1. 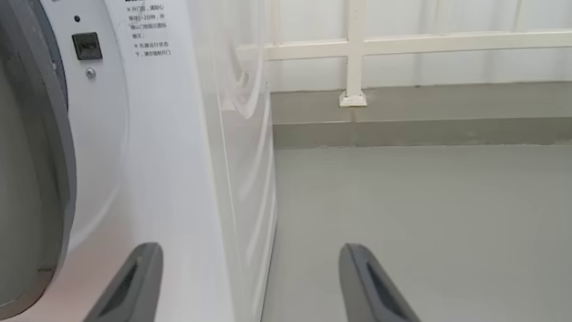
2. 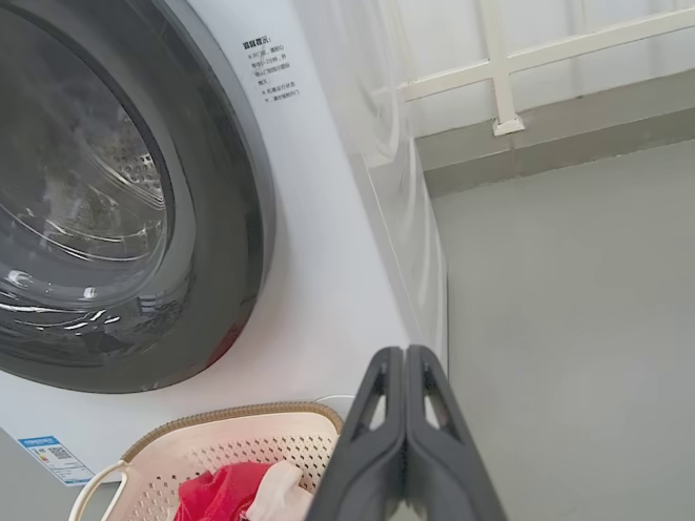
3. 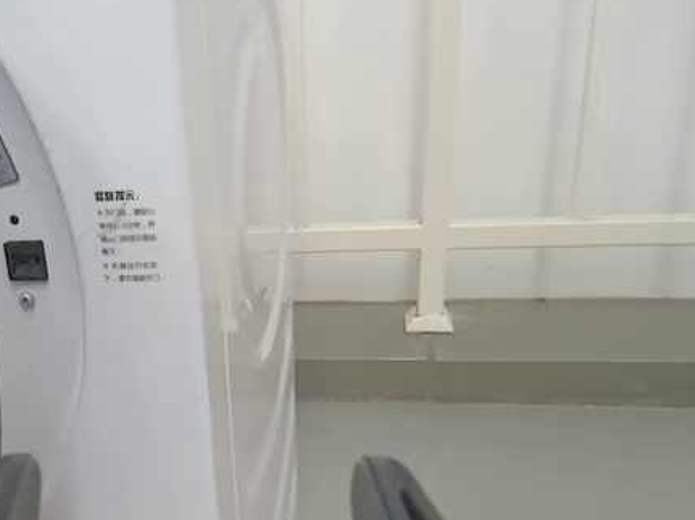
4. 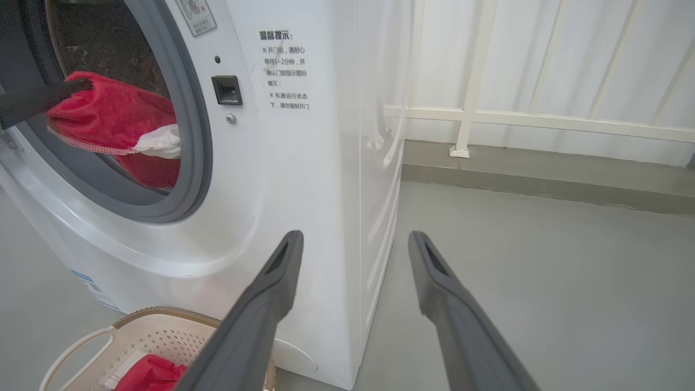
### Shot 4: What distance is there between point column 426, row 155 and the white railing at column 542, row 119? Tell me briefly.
Roughly 43.1 cm.

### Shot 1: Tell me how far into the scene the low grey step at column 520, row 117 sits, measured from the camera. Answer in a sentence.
The low grey step at column 520, row 117 sits about 125.1 cm away.

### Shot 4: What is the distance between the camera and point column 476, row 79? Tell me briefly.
Around 94.6 cm.

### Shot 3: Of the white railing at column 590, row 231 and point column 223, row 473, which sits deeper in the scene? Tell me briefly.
It would be the white railing at column 590, row 231.

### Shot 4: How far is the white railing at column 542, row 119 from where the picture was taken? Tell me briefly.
Roughly 96.0 cm.

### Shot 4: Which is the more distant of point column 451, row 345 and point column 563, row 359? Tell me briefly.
Looks like point column 563, row 359.

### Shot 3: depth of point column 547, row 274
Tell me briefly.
Point column 547, row 274 sits about 155.3 cm away.

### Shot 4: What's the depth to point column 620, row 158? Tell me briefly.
Its depth is about 104.6 cm.

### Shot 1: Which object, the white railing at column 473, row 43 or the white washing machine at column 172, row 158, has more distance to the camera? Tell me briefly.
The white railing, I'd say.

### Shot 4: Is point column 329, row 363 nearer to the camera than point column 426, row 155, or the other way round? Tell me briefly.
Looks like point column 329, row 363.

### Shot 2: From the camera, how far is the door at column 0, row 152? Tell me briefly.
It's roughly 55.9 cm from the lens.

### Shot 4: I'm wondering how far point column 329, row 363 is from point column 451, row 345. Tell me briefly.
It's about 38.6 cm.

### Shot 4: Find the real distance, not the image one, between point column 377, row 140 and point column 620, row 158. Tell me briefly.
Approximately 132.9 cm.

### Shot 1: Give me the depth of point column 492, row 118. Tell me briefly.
125.3 cm.

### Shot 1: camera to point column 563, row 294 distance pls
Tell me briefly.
77.1 cm from the camera.

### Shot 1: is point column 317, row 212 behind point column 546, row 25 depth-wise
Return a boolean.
False

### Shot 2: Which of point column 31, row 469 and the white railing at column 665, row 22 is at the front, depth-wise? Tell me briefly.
Point column 31, row 469.

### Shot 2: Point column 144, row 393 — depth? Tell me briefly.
That's 66.5 cm.

